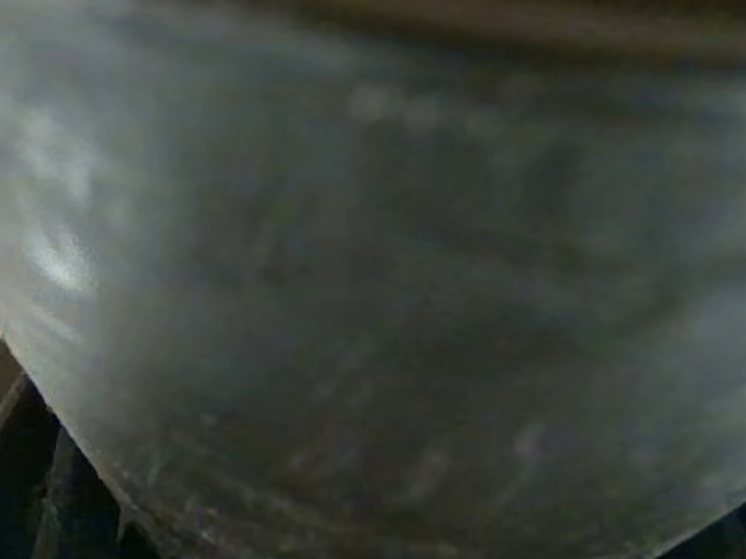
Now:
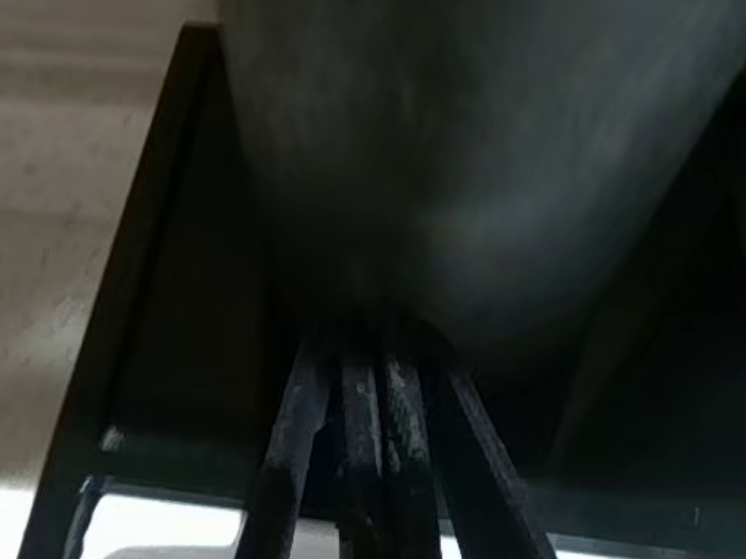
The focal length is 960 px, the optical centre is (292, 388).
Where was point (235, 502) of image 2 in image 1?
out of view
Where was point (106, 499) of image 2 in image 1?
out of view
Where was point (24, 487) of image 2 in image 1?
out of view
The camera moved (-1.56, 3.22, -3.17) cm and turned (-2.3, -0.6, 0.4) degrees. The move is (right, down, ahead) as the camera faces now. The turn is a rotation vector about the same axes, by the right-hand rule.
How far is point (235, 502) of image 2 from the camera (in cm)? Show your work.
Match in image 1: out of view, so can't triangulate
Depth by eye ≈ 14.7 cm
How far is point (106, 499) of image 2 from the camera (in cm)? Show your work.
Match in image 1: out of view, so can't triangulate
Depth by eye ≈ 14.7 cm
